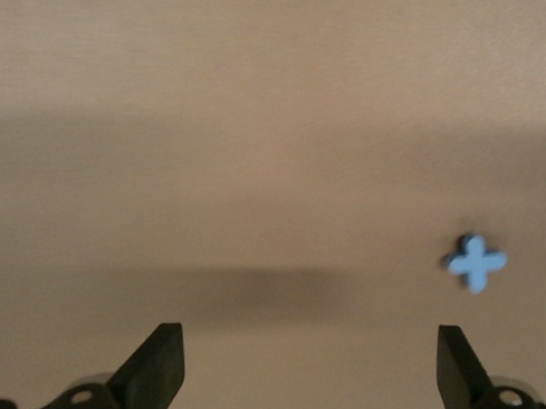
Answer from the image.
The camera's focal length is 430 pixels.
how much further forward from the gripper tips to the cross located at (473, 264)
58 mm
Should the TCP slide left or right to align with the cross located at (473, 264)?
Right
To get the cross located at (473, 264) straight ahead of the gripper, up or down in its camera view?
Up
